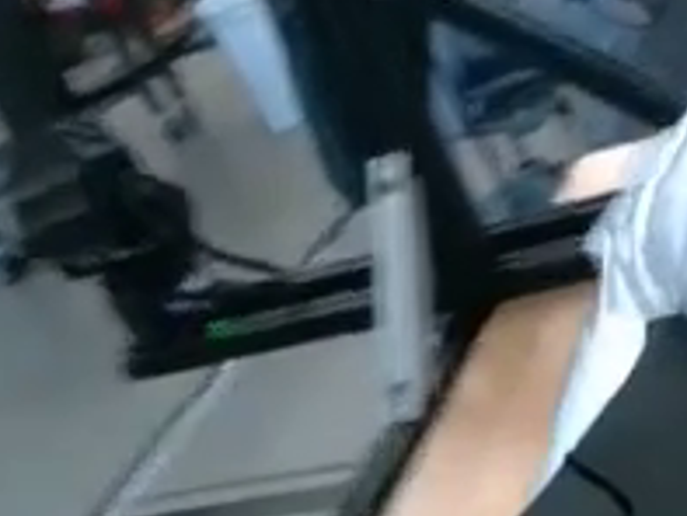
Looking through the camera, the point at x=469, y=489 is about 0.54 meters away.
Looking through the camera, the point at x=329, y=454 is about 2.40 meters away.
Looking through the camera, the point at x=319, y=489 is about 2.30 meters away.
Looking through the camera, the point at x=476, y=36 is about 0.61 meters away.
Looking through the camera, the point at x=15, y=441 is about 3.31 meters away.
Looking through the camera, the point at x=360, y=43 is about 0.64 meters away.
